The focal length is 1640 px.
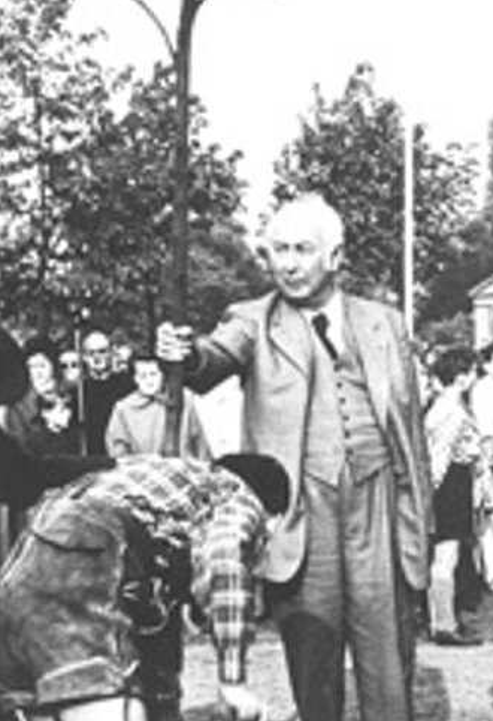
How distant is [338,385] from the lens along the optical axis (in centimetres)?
472

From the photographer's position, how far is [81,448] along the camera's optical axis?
8397 mm

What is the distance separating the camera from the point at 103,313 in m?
11.1

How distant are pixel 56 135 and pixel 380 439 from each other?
20.2ft

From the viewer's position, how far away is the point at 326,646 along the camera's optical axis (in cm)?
465

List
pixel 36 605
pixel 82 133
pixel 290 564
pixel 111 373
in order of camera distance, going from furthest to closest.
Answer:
pixel 82 133
pixel 111 373
pixel 290 564
pixel 36 605

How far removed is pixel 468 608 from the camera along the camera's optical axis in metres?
10.1

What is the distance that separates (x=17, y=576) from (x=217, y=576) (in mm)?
429

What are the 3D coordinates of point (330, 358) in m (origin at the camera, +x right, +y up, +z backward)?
(0.24, 0.01, -4.74)

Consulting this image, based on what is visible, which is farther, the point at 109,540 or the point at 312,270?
the point at 312,270

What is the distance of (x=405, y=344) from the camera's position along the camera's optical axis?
4811mm

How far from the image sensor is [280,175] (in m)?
23.1

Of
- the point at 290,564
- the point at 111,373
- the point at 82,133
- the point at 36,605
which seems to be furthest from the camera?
the point at 82,133

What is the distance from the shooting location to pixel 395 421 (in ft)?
15.5

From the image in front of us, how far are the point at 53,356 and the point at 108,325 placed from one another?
9.34ft

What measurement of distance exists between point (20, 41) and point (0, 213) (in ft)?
3.59

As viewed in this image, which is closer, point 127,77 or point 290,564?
point 290,564

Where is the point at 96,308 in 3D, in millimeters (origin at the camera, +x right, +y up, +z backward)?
(-990, 338, -10917)

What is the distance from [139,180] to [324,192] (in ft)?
40.5

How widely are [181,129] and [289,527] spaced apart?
459 centimetres

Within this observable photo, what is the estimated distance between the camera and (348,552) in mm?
4660

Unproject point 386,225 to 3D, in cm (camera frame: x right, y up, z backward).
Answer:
(205, 198, -2420)

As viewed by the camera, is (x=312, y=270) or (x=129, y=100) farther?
(x=129, y=100)
